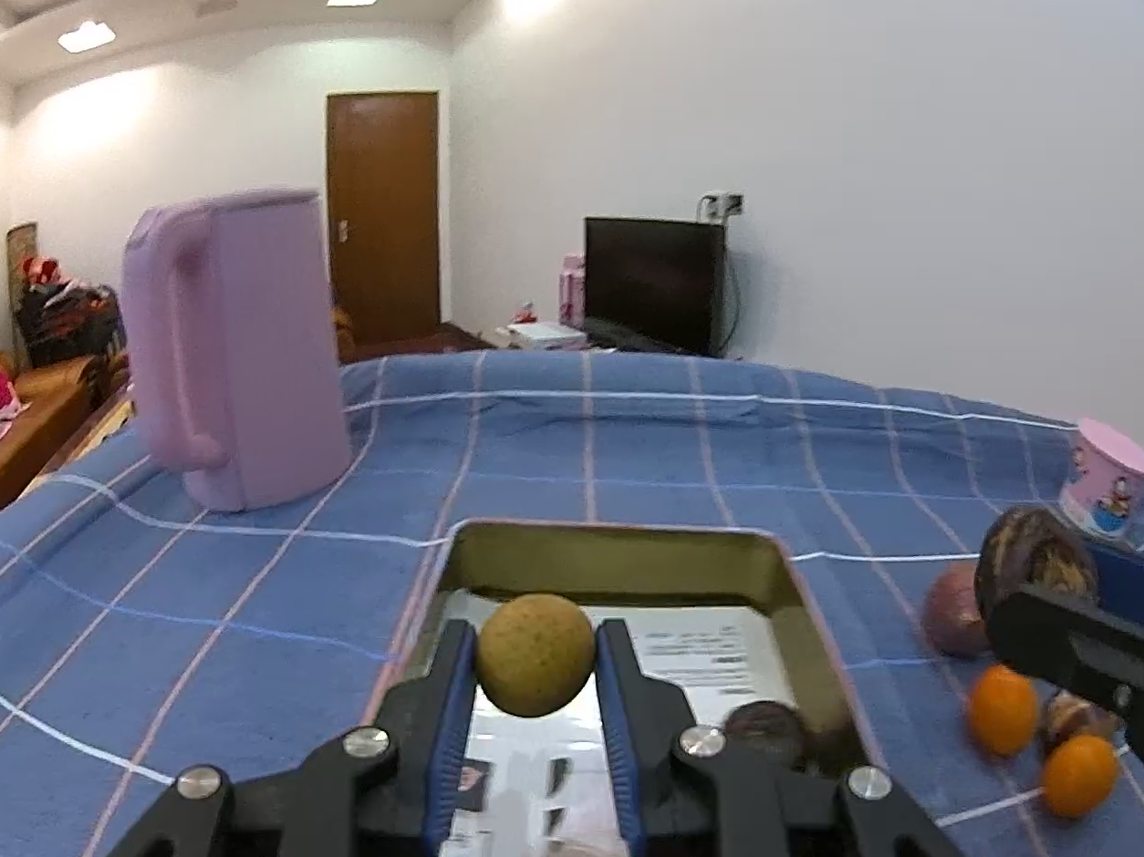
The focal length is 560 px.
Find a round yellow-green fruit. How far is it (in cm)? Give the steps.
Pixel: (537, 644)
Edge pixels: (535, 593), (535, 717)
Apparent span = 717 - 593 = 124 px
Physical span ≈ 2.6 cm
Depth = focal length · physical span / apparent span = 560 · 2.6 / 124 = 11.7 cm
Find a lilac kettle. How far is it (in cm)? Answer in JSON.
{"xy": [223, 298], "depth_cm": 28.9}
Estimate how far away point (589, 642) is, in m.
0.11
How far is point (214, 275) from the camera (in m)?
0.28
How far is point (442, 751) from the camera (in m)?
0.08
